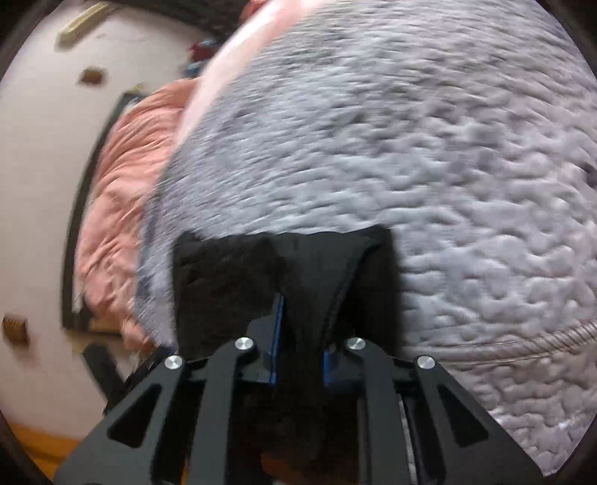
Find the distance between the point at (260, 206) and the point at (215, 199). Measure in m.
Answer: 0.146 metres.
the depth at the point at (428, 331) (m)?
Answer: 0.137 metres.
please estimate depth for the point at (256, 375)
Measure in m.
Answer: 0.066 metres.
